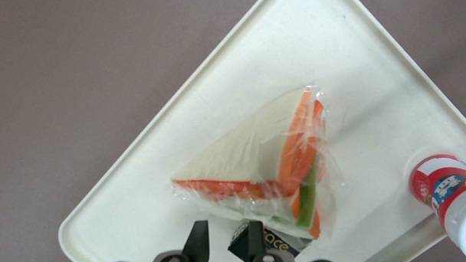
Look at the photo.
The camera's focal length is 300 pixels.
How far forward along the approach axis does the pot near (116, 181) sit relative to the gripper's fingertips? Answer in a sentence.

The camera can't see the pot from here.

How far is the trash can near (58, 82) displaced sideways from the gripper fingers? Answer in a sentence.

The camera can't see the trash can from here.

Point to a sandwich, then give the depth in m.

(268, 164), 0.165 metres

Find the tray. Give the pixel, then the depth in m.

(145, 187), 0.303 metres

